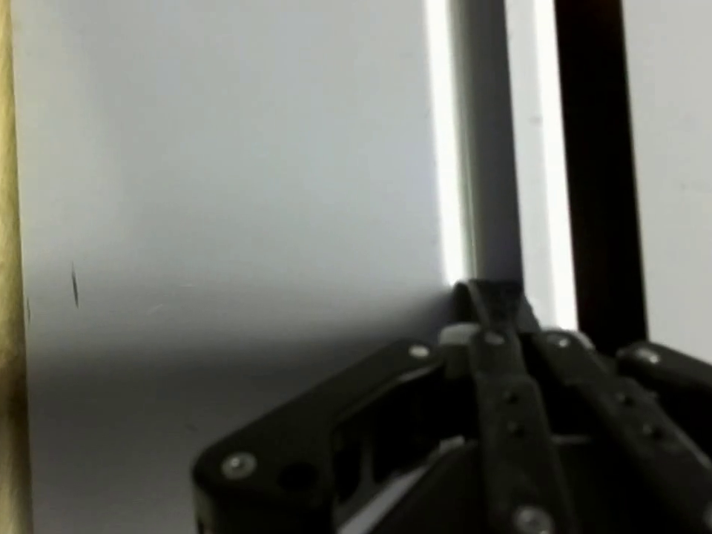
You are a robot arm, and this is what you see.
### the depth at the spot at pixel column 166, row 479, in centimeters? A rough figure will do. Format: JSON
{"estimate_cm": 19}

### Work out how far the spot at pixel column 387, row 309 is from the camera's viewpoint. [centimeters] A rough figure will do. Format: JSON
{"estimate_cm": 18}

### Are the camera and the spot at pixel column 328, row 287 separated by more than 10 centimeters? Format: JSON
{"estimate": true}

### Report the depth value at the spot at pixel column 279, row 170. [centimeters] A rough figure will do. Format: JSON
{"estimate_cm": 19}

